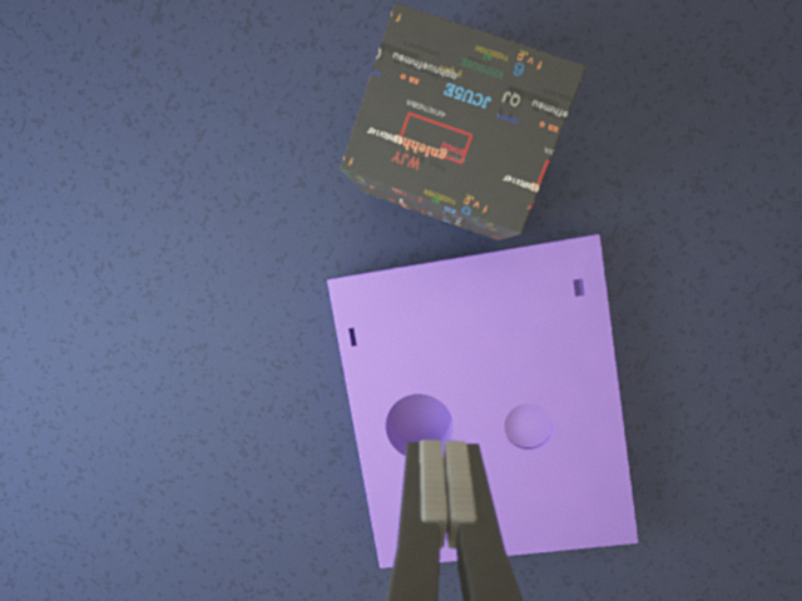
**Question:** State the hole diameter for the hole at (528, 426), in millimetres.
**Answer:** 32 millimeters.

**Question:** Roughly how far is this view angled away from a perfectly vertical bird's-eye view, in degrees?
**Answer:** 7°.

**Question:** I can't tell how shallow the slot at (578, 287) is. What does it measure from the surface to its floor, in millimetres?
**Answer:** 8 millimeters.

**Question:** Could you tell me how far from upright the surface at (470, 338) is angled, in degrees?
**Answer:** 90°.

